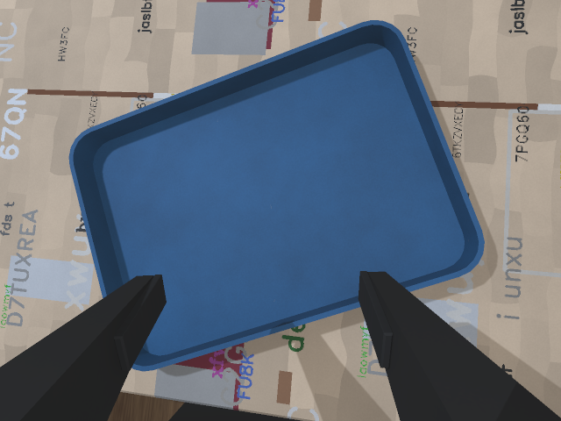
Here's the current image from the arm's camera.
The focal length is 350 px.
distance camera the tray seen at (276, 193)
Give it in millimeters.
Roughly 194 mm.
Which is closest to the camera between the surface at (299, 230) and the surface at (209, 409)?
The surface at (299, 230).
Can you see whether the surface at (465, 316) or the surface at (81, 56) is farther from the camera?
The surface at (81, 56).
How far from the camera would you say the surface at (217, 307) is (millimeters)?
Roughly 192 mm.
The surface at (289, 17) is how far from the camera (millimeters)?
Roughly 205 mm.
